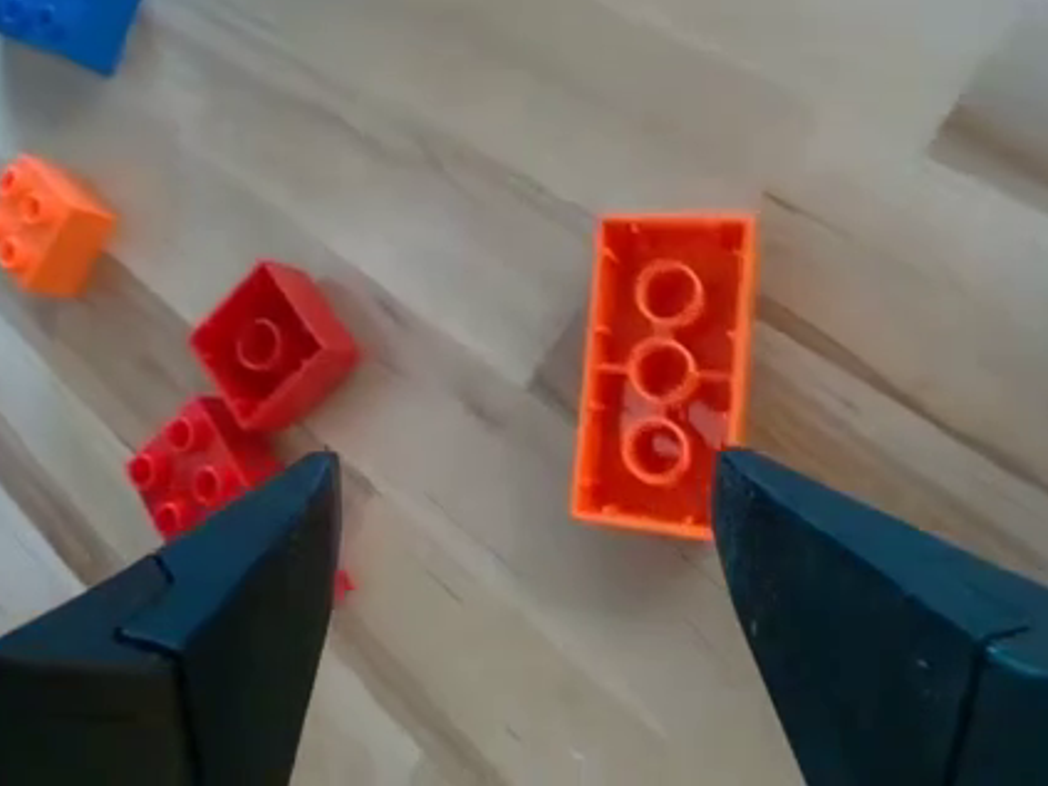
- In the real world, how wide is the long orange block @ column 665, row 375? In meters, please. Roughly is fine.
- Maybe 0.03 meters.
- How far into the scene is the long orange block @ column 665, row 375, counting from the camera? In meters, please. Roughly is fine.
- Close to 0.17 meters.
